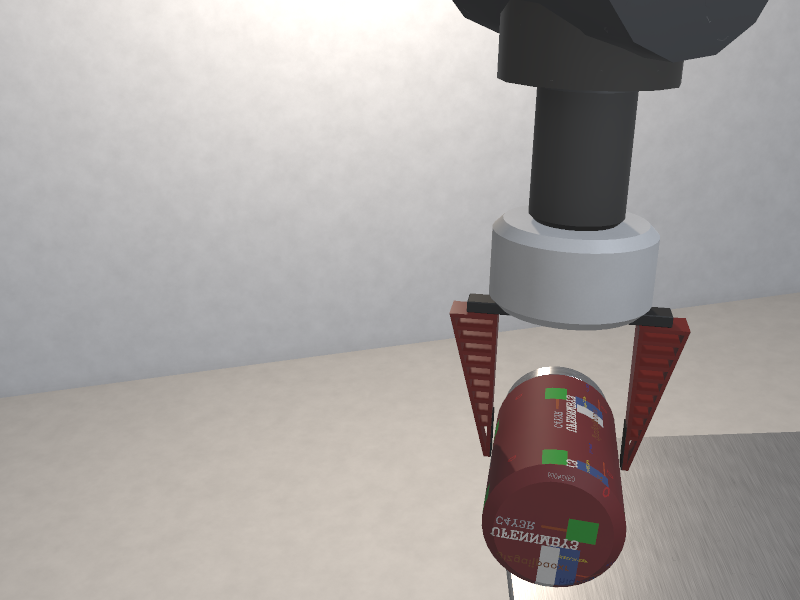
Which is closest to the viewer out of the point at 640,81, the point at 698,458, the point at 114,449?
the point at 640,81

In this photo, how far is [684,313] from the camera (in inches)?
128.57

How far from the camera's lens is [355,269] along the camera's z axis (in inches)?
119.16

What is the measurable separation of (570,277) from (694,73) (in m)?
2.790

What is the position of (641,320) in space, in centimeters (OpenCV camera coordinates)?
(12.0, 1.0, 44.7)

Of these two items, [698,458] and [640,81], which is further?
[698,458]

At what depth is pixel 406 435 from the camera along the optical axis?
2.644 meters

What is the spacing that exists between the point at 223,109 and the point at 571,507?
2494 millimetres

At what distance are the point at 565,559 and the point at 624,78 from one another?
22.5 centimetres

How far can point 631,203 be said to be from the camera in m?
3.103

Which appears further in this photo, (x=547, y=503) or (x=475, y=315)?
(x=475, y=315)

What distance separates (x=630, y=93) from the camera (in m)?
0.406

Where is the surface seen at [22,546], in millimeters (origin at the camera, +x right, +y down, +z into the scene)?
(-959, 626, 2285)

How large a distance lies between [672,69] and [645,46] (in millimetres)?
42

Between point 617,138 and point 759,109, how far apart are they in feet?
9.572

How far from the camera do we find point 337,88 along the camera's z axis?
9.103 feet

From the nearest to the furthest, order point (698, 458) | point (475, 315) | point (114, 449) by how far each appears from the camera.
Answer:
point (475, 315)
point (698, 458)
point (114, 449)

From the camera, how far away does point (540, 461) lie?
427 mm

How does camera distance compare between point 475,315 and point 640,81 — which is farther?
point 475,315

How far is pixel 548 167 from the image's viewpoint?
0.419m

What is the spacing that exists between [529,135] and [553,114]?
259.5 cm

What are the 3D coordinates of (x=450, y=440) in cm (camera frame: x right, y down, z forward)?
(14.6, 40.7, 260.7)

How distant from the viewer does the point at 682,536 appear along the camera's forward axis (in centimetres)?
87.3
